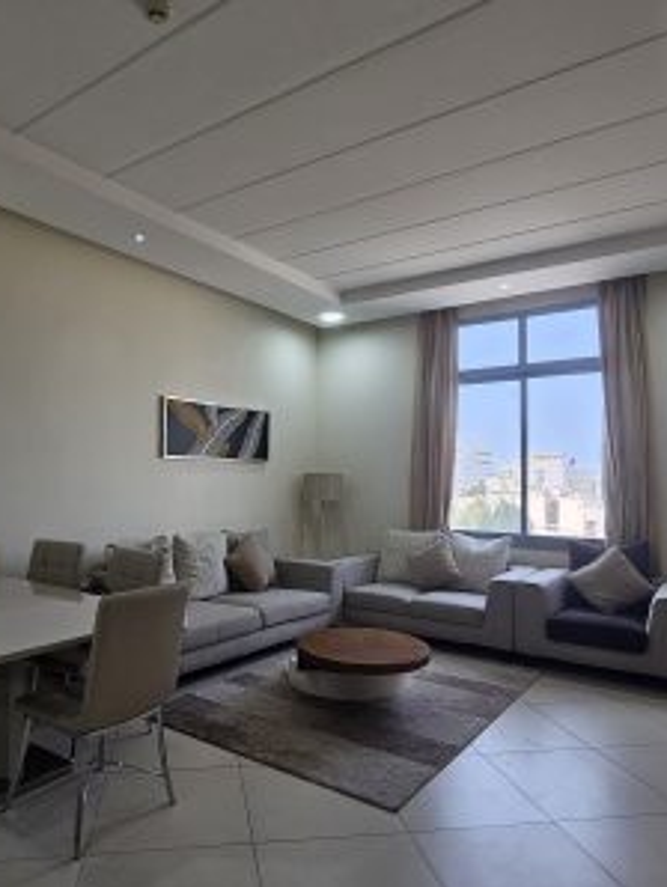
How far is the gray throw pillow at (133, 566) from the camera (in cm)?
343.2
